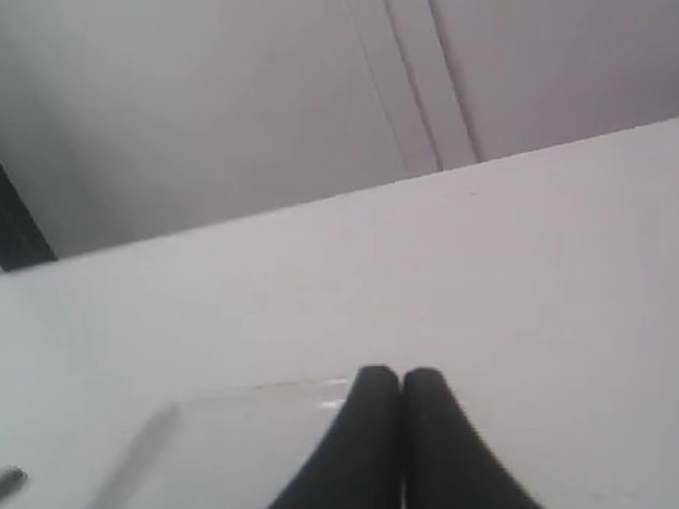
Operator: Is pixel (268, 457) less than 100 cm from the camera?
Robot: yes
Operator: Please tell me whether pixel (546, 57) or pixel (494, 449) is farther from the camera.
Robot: pixel (546, 57)
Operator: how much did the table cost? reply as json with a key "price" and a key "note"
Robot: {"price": null, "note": "can't tell the price from a photo"}
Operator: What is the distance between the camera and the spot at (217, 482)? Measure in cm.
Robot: 45.6 cm
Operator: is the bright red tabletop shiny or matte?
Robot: the tabletop isn't red, it's white
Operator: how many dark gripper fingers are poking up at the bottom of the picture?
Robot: two
